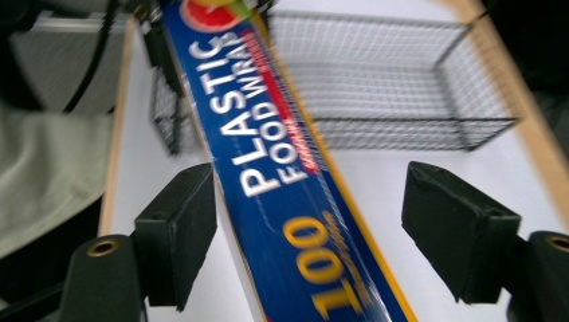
### i need the depth for the basket located at (401, 86)
Report lengths in metres.
Roughly 0.404m.

### What's the distance to the surface at (38, 212) from the camera position (metres)?
Roughly 0.302m.

### Which is closest to the camera between the surface at (38, 118) and the surface at (43, 51)?
The surface at (38, 118).

### nearer the camera? the surface at (285, 305) or the surface at (424, 153)
The surface at (285, 305).

### Between the surface at (149, 90) and the surface at (252, 16), which is further from where the shot was taken?
The surface at (149, 90).

### The surface at (149, 90) is how far from the basket located at (401, 86) (metres)?
Roughly 0.330m.

